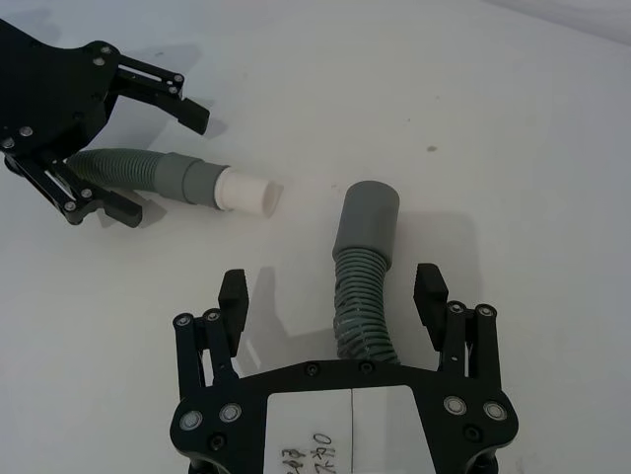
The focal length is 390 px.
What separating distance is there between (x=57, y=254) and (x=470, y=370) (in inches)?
10.33

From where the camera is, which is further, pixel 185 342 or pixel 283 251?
pixel 283 251

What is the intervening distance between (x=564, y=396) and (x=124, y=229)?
0.258 m

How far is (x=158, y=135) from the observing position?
0.978 ft

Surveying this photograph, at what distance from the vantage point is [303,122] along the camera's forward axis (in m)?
0.272

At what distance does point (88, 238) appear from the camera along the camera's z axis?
0.260m

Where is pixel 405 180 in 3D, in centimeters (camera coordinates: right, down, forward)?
(5.4, -3.4, 23.3)

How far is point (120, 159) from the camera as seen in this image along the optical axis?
23.4cm

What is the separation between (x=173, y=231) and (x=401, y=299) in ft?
0.483

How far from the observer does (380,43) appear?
29.5cm

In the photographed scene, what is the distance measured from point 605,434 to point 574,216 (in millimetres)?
102

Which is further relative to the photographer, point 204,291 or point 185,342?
point 204,291

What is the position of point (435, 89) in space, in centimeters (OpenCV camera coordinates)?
(8.2, -10.1, 26.3)

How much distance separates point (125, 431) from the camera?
18.7cm

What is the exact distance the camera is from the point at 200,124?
0.259 metres

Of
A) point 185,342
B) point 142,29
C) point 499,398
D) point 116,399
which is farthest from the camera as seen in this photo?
point 142,29

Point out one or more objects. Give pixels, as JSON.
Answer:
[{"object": "plain cuff", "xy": [370, 219]}]

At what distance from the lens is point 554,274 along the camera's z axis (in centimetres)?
18.4
